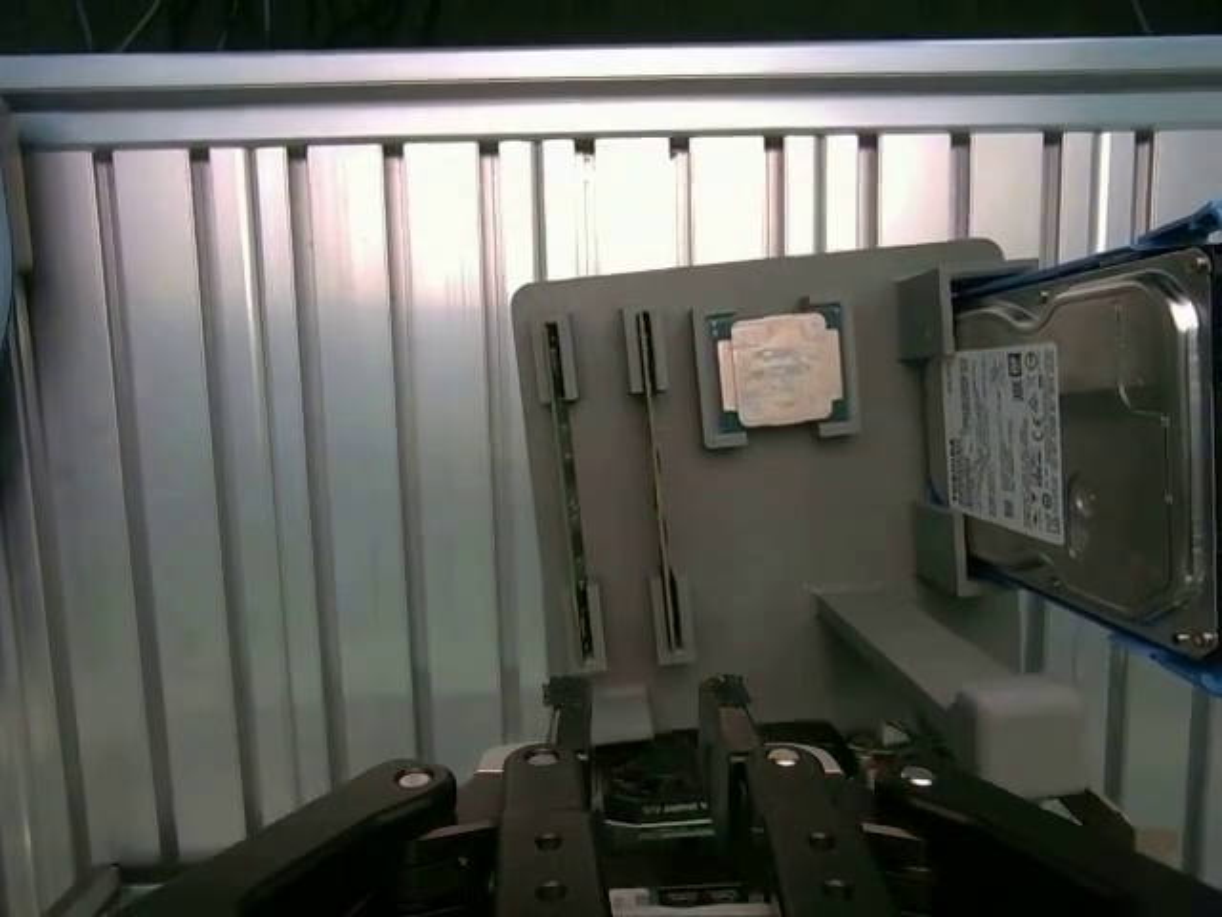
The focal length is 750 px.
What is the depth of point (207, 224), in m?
0.316
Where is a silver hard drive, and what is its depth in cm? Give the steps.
Location: (1075, 386)
Endpoints: (1068, 277), (1073, 608)
Span in pixels = sqrt((1073 - 1068)**2 + (608 - 277)**2) = 331 px
Physical span ~ 10.0 cm
Distance = focal length * physical span / span in pixels = 750 * 10.0 / 331 = 22.7 cm
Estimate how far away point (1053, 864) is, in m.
0.080
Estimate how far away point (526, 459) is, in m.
0.325
